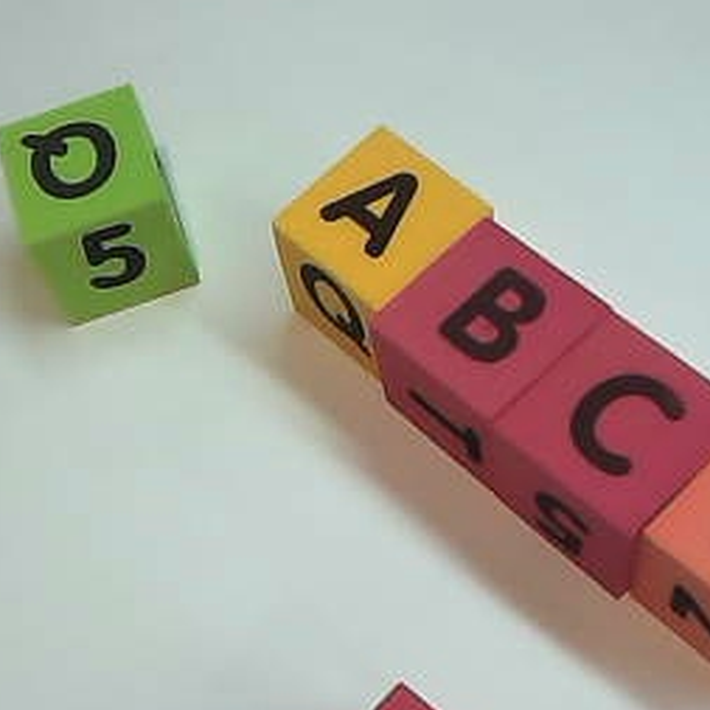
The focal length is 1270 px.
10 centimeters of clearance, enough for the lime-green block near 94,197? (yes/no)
Yes
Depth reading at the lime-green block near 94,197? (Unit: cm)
About 41.7 centimeters
